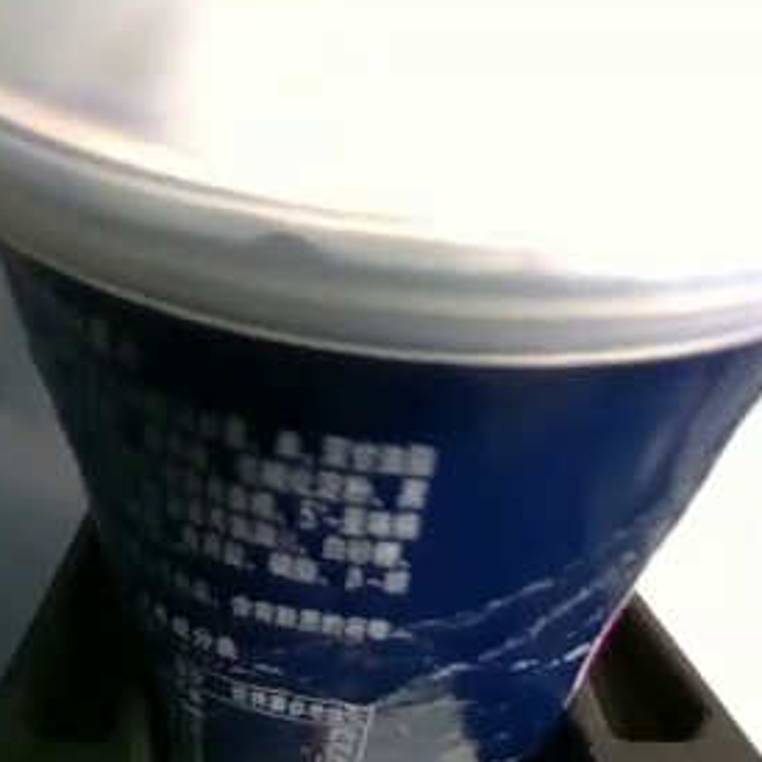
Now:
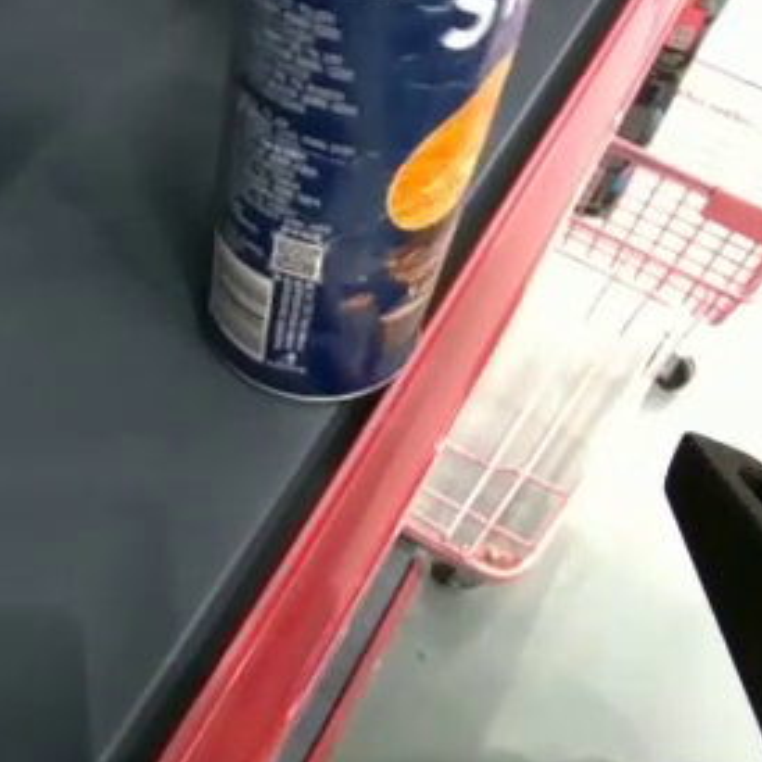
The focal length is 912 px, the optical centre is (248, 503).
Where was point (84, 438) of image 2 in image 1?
out of view
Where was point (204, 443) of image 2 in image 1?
out of view
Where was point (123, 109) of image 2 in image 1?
out of view
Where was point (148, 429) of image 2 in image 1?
out of view
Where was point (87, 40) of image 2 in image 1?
out of view
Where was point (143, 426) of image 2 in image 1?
out of view
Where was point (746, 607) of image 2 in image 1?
on the gripper
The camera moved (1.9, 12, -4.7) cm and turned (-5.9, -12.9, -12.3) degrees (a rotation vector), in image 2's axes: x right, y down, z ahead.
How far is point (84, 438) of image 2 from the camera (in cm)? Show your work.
Same point in image 1: out of view, so can't triangulate
Estimated depth ≈ 25.1 cm
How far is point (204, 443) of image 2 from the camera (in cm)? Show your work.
Same point in image 1: out of view, so can't triangulate
Estimated depth ≈ 25.1 cm
